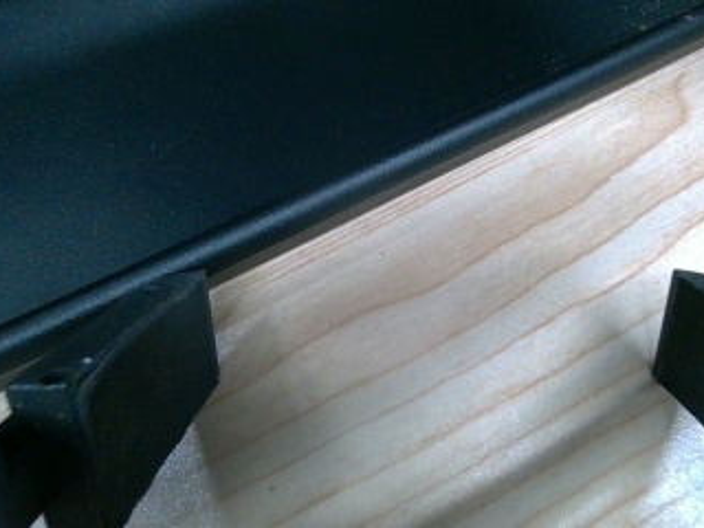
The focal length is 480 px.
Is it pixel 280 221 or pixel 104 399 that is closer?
pixel 104 399

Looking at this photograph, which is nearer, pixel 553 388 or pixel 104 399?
pixel 104 399

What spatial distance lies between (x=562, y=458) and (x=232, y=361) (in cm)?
8.6

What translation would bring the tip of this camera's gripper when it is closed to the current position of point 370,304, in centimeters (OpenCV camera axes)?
(-1.3, 0.3, 1.5)

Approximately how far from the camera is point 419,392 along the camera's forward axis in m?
0.12

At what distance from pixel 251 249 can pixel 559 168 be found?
0.293 feet

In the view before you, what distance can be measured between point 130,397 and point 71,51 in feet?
0.37

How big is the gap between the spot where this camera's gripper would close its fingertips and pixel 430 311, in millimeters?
14

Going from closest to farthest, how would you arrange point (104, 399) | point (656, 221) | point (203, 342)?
point (104, 399) → point (203, 342) → point (656, 221)

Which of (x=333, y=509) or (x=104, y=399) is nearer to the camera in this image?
(x=104, y=399)

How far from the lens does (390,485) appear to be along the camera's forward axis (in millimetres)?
115

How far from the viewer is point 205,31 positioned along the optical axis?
0.455 feet

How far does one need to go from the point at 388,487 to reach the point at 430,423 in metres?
0.02

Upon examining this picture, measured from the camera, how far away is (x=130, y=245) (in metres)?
0.11

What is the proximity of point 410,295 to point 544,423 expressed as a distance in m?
0.05

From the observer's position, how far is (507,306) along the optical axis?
0.408ft

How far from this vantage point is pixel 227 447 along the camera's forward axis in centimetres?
12.0

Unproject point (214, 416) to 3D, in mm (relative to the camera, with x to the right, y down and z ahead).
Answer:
(-34, 38, 122)

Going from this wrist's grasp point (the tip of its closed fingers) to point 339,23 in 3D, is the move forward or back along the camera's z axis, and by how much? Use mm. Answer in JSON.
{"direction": "forward", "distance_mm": 32}

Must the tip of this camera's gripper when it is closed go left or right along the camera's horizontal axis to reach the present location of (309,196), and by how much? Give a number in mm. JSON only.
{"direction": "left", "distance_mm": 29}

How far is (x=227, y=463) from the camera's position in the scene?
0.12 meters

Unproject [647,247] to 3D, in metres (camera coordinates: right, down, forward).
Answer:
(0.082, -0.005, 0.126)

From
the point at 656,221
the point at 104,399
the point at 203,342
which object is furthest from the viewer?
the point at 656,221

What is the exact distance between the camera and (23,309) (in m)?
0.11

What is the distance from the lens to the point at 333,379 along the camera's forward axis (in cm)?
12.3

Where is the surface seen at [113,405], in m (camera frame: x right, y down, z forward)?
(-0.031, 0.019, 0.065)

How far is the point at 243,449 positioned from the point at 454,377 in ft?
0.18
